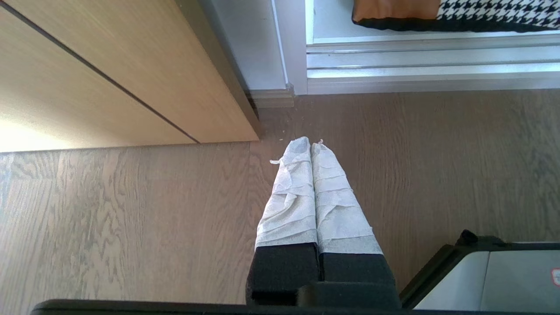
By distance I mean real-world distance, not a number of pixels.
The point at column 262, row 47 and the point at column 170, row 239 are 488 millimeters apart.
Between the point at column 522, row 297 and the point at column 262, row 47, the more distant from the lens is the point at column 262, row 47.
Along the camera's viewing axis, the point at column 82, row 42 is 320 millimeters out.
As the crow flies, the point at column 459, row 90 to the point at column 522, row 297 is 501 millimeters.
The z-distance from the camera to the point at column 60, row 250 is 699 millimeters.
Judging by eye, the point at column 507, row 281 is 383 millimeters from the camera.
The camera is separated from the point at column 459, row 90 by 704 millimeters.
